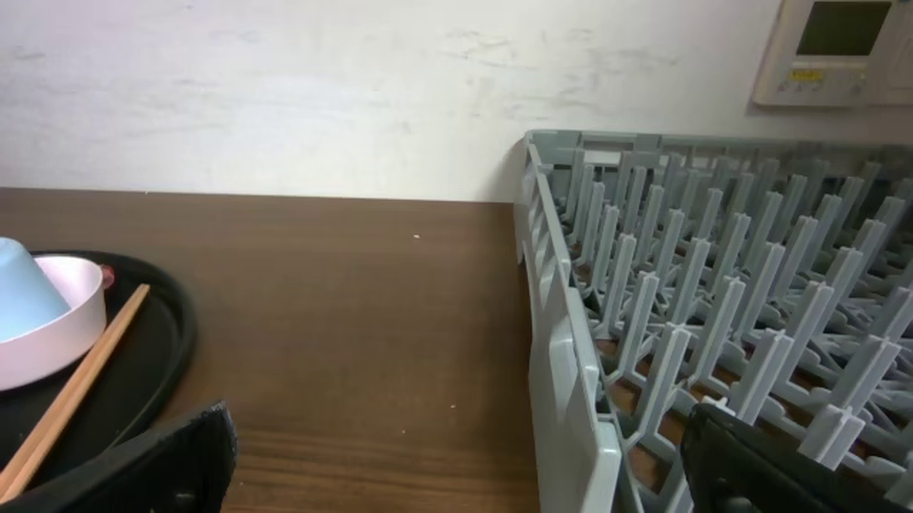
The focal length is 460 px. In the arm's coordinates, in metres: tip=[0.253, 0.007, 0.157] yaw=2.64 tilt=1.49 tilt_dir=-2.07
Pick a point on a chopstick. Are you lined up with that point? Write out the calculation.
Chopstick: pixel (26, 460)
Going straight down, the gripper lands: below the picture
Error right in the picture: about -0.243 m
Error up in the picture: about 0.105 m
Picture right, in the arm's axes = (cos(yaw), sin(yaw)) = (cos(2.64), sin(2.64)) = (-0.877, 0.481)
Picture up, in the arm's axes = (-sin(yaw), cos(yaw)) = (-0.481, -0.877)
Move = error right * picture right + error up * picture up = -0.243 * (-0.877, 0.481) + 0.105 * (-0.481, -0.877) = (0.163, -0.209) m
Target = tip + move = (0.253, 0.007) + (0.163, -0.209) = (0.416, -0.202) m
Length of the move = sqrt(0.163^2 + (-0.209)^2) = 0.265 m
Lined up (within 0.02 m)? 0.265 >= 0.02, so no
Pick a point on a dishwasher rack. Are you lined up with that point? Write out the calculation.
Dishwasher rack: pixel (689, 307)
Going straight down, the gripper lands: below the picture
Error right in the picture: about 0.187 m
Error up in the picture: about 0.233 m
Picture right, in the arm's axes = (cos(yaw), sin(yaw)) = (cos(2.64), sin(2.64)) = (-0.877, 0.481)
Picture up, in the arm's axes = (-sin(yaw), cos(yaw)) = (-0.481, -0.877)
Move = error right * picture right + error up * picture up = 0.187 * (-0.877, 0.481) + 0.233 * (-0.481, -0.877) = (-0.276, -0.114) m
Target = tip + move = (0.253, 0.007) + (-0.276, -0.114) = (-0.023, -0.107) m
Length of the move = sqrt((-0.276)^2 + (-0.114)^2) = 0.299 m
Lined up (within 0.02 m)? 0.299 >= 0.02, so no
